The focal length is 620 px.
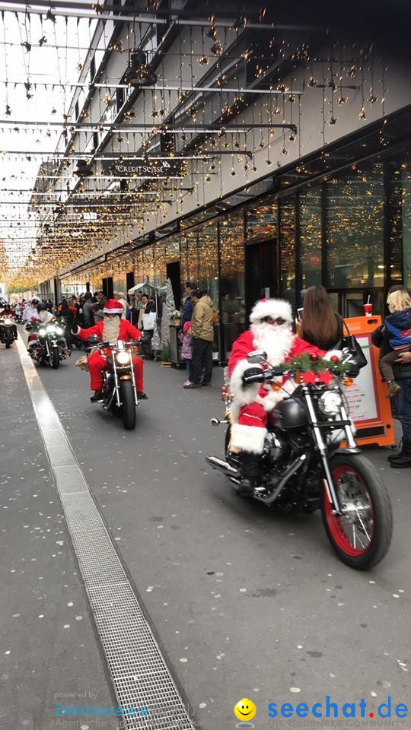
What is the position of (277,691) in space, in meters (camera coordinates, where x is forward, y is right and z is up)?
(2.67, 0.31, -1.42)

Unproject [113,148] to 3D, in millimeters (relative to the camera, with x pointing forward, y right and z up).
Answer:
(23125, -3441, 8123)

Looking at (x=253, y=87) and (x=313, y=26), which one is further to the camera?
(x=253, y=87)

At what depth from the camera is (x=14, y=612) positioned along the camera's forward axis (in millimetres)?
3412

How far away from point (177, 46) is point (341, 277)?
7.50 meters

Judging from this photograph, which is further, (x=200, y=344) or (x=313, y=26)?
(x=200, y=344)

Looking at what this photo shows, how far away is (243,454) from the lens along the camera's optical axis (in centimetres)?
470

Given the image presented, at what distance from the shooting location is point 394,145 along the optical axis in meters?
9.40

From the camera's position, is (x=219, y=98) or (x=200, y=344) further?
(x=219, y=98)

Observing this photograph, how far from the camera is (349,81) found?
392 inches

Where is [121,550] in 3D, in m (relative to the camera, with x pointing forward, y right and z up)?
(4.26, -0.58, -1.28)

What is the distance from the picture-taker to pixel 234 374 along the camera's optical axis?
4.77 m

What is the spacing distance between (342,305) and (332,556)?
7716 mm

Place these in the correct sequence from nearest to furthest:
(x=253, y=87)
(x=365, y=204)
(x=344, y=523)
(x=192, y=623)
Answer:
1. (x=192, y=623)
2. (x=344, y=523)
3. (x=365, y=204)
4. (x=253, y=87)

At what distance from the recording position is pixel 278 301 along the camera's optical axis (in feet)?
16.4

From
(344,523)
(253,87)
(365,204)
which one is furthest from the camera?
(253,87)

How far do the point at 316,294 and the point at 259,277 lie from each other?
9.68m

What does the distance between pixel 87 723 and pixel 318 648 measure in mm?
1139

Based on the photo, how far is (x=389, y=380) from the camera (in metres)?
6.34

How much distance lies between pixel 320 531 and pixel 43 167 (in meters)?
19.8

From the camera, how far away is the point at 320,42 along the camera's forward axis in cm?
1024

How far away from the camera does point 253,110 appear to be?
14.1 meters

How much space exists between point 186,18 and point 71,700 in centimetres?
997
